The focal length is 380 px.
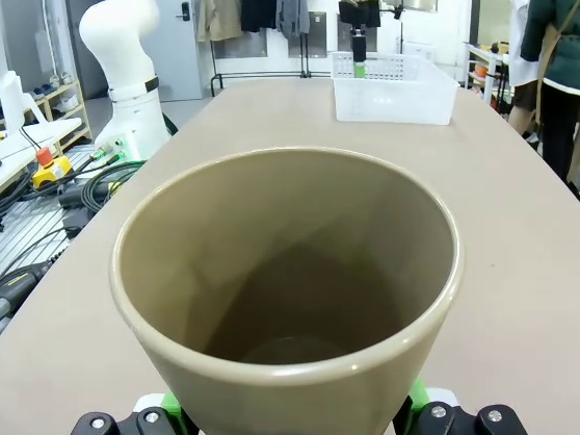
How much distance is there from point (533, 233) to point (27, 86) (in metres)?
3.90

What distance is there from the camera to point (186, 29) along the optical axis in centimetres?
335.2

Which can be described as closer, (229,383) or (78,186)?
(229,383)

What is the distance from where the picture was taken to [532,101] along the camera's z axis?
5.714 feet

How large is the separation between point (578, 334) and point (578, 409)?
0.07 m

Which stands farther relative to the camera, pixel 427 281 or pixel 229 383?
pixel 427 281

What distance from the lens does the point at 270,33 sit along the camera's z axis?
11.903ft

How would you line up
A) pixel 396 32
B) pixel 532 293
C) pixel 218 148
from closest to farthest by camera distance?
1. pixel 532 293
2. pixel 218 148
3. pixel 396 32

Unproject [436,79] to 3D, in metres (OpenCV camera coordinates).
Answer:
(0.278, -0.266, 0.656)

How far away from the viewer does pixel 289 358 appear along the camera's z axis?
16.0 cm

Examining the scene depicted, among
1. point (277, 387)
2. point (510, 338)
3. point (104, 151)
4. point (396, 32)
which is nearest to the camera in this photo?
point (277, 387)

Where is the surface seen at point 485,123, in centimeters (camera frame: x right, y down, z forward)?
(35.3, -17.4, 60.9)

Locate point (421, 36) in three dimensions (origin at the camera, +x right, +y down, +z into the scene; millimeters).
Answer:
(1313, -1825, 3360)

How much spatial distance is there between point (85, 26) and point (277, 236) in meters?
0.71

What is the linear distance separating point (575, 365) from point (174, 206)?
284 mm

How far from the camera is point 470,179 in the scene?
434 millimetres

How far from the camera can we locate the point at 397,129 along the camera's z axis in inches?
22.51

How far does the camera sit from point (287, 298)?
155 mm

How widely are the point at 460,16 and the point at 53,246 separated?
155.54 inches

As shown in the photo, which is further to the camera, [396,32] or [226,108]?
[396,32]

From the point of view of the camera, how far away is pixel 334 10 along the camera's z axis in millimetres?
3374

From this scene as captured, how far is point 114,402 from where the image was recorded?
0.21m

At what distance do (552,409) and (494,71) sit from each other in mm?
2807
